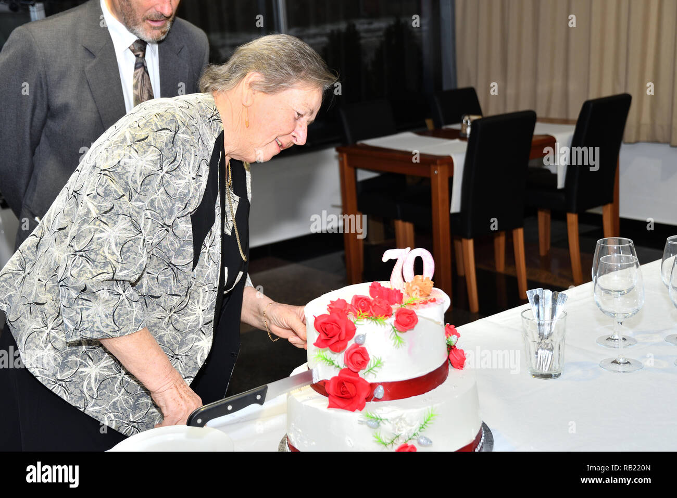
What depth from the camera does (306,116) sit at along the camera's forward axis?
1.42m

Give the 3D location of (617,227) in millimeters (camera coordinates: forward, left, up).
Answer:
(4504, -1737, 135)

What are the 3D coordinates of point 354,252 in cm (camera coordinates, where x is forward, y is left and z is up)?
(453, -10, -2)

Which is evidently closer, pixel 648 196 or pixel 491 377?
pixel 491 377

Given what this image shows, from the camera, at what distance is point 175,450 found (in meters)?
0.97

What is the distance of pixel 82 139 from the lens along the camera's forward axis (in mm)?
2014

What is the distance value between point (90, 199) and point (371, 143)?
331 centimetres

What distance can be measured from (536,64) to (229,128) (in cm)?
460

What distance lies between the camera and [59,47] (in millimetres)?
2012

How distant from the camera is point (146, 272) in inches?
51.2

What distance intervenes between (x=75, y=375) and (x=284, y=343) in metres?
2.34

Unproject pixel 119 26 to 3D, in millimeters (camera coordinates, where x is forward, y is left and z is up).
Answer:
(2072, 627, 638)

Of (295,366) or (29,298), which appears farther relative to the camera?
(295,366)

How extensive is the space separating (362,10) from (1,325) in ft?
11.3

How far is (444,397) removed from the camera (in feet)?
3.32

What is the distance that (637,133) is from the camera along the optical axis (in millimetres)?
4941

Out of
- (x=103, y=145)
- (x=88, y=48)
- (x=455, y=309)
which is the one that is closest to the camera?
(x=103, y=145)

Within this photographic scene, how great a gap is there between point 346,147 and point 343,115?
37cm

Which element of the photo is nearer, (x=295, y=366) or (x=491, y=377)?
(x=491, y=377)

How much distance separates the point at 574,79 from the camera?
5250mm

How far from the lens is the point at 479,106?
5.41 meters

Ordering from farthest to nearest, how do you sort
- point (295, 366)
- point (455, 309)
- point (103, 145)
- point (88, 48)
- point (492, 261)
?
point (492, 261), point (455, 309), point (295, 366), point (88, 48), point (103, 145)

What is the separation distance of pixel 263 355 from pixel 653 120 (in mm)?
3122
